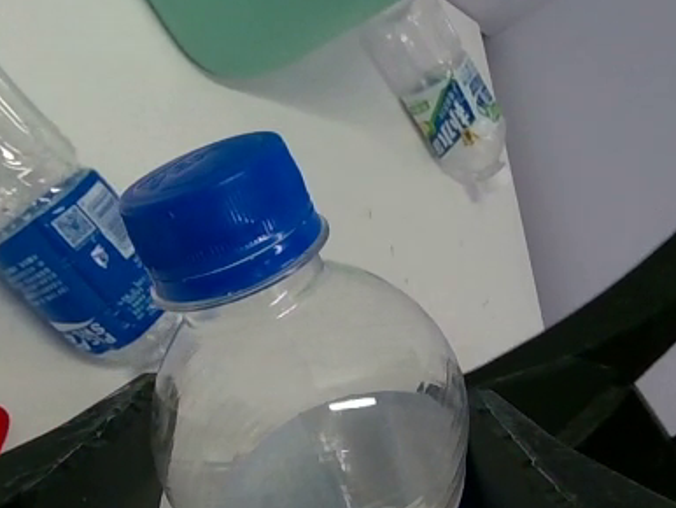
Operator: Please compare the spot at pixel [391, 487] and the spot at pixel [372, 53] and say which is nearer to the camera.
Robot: the spot at pixel [391, 487]
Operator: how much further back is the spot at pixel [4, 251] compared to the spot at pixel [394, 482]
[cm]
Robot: 19.0 centimeters
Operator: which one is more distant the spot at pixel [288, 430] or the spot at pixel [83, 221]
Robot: the spot at pixel [83, 221]
